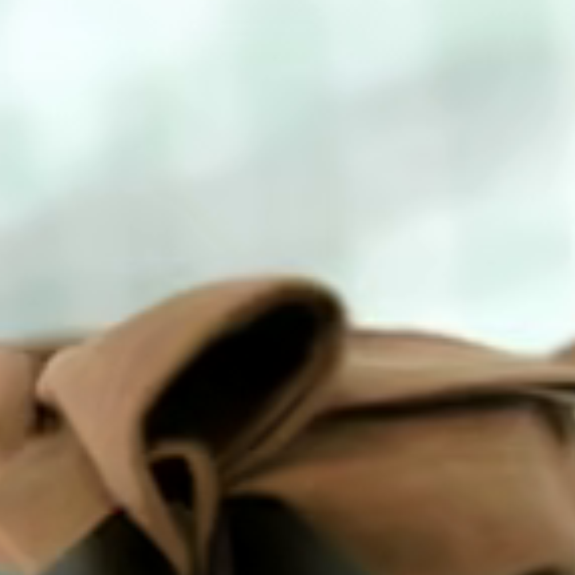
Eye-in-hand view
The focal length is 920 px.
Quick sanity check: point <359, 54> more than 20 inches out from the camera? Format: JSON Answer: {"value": false}
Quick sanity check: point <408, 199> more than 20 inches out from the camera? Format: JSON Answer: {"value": false}
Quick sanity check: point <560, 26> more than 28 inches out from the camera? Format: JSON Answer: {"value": false}
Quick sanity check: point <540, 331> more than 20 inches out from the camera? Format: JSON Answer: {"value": false}
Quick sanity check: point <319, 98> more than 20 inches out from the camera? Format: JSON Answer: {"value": false}
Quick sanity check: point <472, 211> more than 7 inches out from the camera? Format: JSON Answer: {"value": true}
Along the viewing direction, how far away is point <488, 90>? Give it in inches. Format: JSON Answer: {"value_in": 11.7}
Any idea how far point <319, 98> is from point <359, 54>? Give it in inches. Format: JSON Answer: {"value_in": 0.9}
